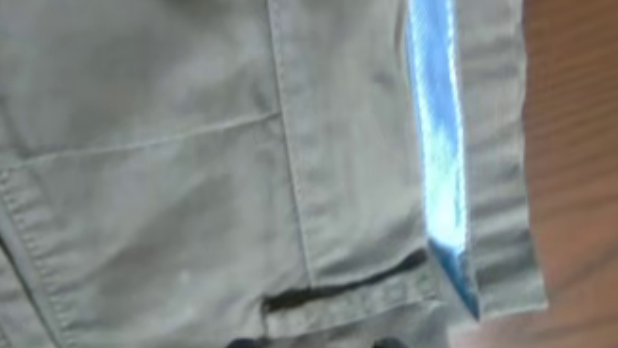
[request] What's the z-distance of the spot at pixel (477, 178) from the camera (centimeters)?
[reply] ~19.6cm
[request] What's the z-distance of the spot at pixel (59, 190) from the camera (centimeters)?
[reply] ~17.0cm
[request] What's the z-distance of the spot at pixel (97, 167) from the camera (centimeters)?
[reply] ~16.9cm
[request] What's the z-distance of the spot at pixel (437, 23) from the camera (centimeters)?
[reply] ~16.5cm
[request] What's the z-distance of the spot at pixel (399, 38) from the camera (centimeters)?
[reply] ~16.5cm
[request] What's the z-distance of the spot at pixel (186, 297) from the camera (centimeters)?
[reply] ~19.8cm
